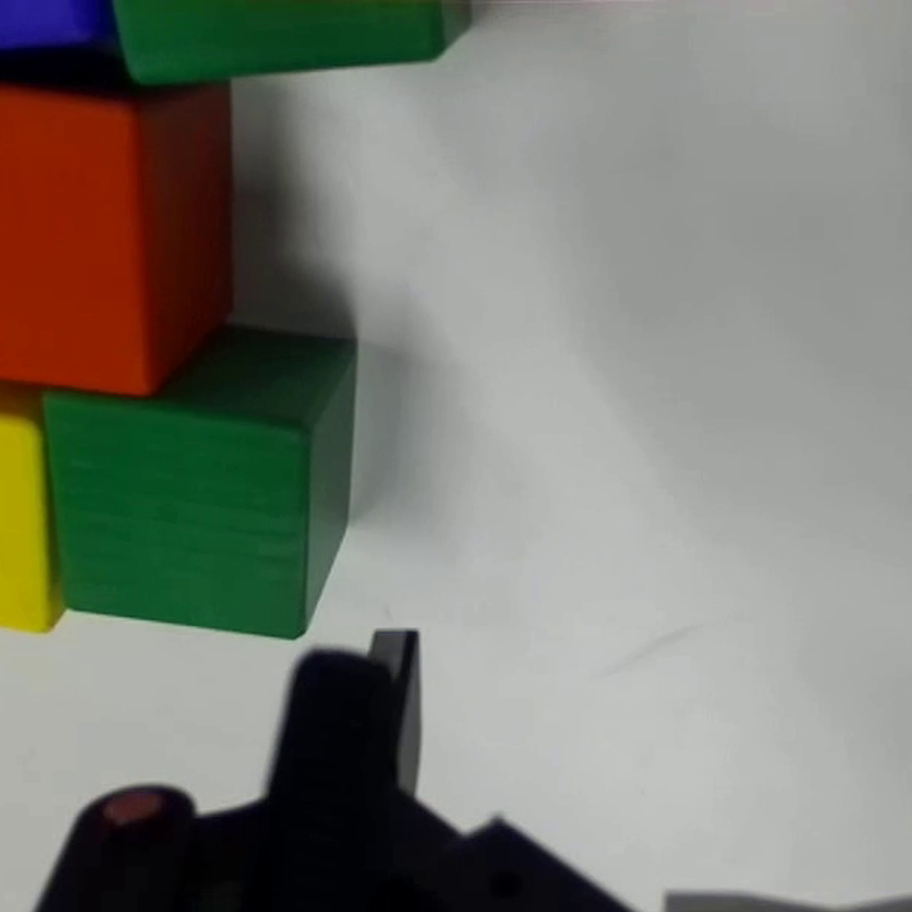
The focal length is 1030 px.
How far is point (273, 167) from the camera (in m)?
0.21
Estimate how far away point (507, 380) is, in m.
0.24
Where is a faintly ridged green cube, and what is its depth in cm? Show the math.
Location: (199, 471)
Opposite edges: (183, 623), (204, 347)
Span in the image = √((204 - 183)² + (623 - 347)²) = 277 px
True span ≈ 5.7 cm
Distance = focal length × true span / span in the image = 1030 × 5.7 / 277 = 21.2 cm
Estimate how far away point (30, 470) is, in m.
0.20
